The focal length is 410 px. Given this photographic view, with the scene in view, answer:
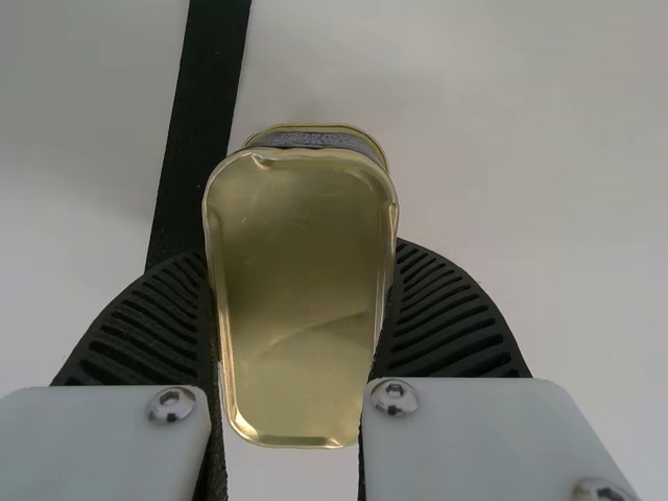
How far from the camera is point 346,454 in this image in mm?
185

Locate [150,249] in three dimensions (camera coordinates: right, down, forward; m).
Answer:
(-0.075, 0.000, 0.167)

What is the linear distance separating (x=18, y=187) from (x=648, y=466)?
1.067ft

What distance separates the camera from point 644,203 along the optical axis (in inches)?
8.18

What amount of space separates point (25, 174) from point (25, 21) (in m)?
0.06

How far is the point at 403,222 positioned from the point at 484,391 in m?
0.12

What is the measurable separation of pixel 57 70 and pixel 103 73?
0.66 inches

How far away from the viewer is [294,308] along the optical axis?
104 millimetres

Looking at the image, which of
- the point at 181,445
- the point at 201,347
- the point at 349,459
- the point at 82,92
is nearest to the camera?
the point at 181,445

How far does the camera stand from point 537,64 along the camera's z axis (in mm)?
194

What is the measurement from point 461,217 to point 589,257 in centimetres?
7.2

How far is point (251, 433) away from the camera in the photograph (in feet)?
0.37

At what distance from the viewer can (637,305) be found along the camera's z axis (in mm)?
209

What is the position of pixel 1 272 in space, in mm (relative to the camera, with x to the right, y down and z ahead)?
(-130, 9, 158)

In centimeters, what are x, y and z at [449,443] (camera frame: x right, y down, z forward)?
(1.6, 2.7, 5.7)

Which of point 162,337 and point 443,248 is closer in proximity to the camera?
point 162,337

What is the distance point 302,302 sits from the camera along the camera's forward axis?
0.338 ft

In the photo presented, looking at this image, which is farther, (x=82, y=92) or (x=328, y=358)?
(x=82, y=92)

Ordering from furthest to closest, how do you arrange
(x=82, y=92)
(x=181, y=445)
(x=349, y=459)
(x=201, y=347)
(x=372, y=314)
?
1. (x=349, y=459)
2. (x=82, y=92)
3. (x=372, y=314)
4. (x=201, y=347)
5. (x=181, y=445)

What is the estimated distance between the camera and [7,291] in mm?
159

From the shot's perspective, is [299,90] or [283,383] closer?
[283,383]

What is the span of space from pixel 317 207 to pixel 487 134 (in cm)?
12.9

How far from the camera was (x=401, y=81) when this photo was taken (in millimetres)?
183
